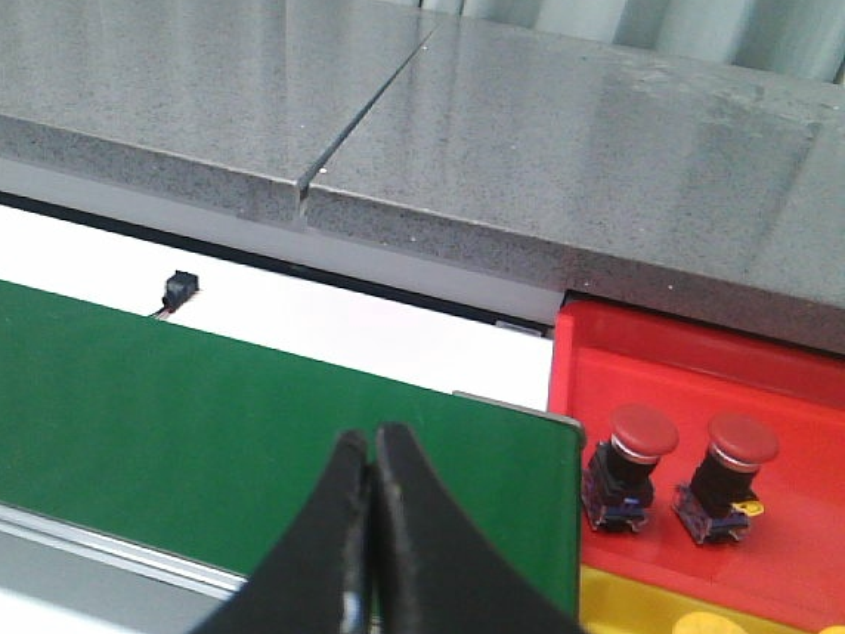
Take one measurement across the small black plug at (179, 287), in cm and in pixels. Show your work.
True size ~ 3.5 cm
Opposite edges: (164, 303), (193, 274)
Size in the image = sqrt((193 - 164)**2 + (303 - 274)**2) = 41 px
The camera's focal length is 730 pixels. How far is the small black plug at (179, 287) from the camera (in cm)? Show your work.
Depth = focal length * true size / size in the image = 730 * 3.5 / 41 = 62.3 cm
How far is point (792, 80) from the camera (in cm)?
100.7
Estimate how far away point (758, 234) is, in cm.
60.6
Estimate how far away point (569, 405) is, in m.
0.52
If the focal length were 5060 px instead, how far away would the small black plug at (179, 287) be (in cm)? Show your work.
Depth = focal length * true size / size in the image = 5060 * 3.5 / 41 = 432.0 cm
